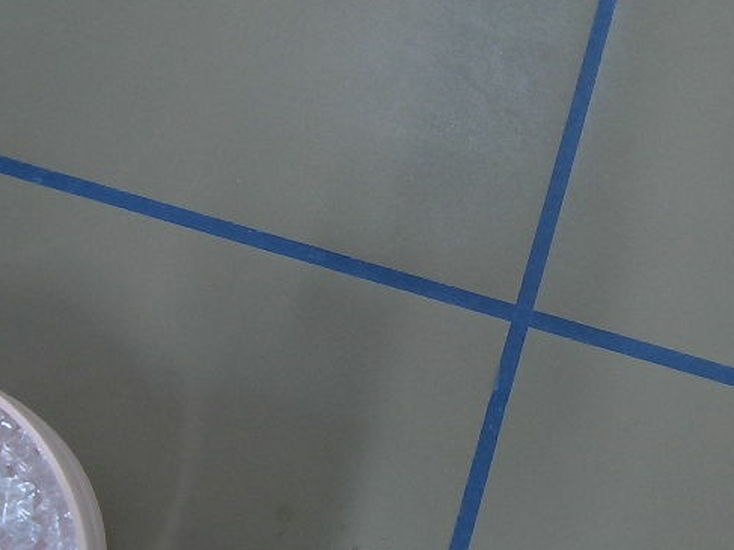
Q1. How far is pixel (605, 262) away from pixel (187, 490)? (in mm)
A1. They're about 265 mm apart.

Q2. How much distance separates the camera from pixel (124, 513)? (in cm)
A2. The depth is 37.4 cm.

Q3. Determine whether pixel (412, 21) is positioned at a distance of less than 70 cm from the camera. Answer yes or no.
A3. Yes.

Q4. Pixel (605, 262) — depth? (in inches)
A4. 15.6 in, roughly.

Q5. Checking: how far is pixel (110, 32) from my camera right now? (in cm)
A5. Approximately 42.8 cm.

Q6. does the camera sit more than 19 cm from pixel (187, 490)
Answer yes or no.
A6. Yes.

